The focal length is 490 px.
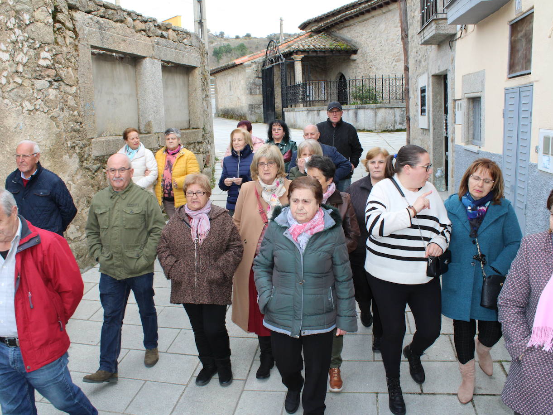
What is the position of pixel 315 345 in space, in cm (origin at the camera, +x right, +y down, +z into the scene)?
(24, 83, 297)

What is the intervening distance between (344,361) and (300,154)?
1922 mm

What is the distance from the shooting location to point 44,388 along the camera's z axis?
270 cm

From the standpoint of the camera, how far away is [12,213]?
2592mm

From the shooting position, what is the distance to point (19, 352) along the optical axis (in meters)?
2.64

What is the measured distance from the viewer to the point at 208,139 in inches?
383

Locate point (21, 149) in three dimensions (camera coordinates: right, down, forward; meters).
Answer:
(-2.21, -0.50, 4.23)

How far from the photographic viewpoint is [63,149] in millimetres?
5838

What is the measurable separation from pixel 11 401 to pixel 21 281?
0.70 meters

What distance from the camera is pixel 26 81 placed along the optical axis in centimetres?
523

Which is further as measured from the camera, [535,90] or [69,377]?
[535,90]

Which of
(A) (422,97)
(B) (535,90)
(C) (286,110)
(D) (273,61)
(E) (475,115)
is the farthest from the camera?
(C) (286,110)

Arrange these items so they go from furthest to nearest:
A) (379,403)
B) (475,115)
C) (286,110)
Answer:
(286,110), (475,115), (379,403)

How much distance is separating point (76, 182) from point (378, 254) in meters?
4.33

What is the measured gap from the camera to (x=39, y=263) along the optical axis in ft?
8.76

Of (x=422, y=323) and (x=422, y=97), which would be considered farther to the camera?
(x=422, y=97)

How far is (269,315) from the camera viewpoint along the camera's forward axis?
302 cm

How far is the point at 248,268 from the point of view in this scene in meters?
3.77

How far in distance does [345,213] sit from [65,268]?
1.94 metres

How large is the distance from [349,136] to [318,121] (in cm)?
1272

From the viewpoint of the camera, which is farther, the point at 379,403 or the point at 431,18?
the point at 431,18

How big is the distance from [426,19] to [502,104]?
3.77 meters

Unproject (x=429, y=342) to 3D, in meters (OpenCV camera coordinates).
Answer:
(1.00, 0.89, 3.26)
